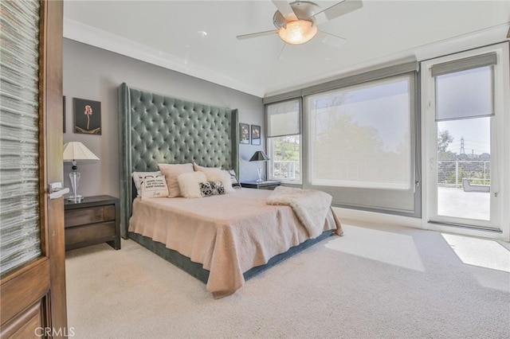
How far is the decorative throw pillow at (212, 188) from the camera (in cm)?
332.2
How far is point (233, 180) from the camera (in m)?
4.316
